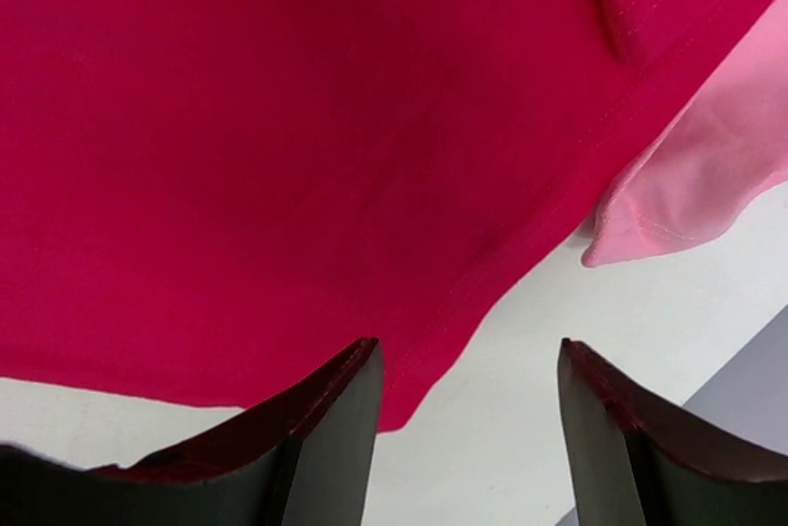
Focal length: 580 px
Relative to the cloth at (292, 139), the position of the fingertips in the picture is lower.
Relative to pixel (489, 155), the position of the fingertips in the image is lower.
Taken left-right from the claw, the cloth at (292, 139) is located 0.044 meters to the left.
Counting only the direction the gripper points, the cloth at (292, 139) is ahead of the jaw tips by 0.037 meters.
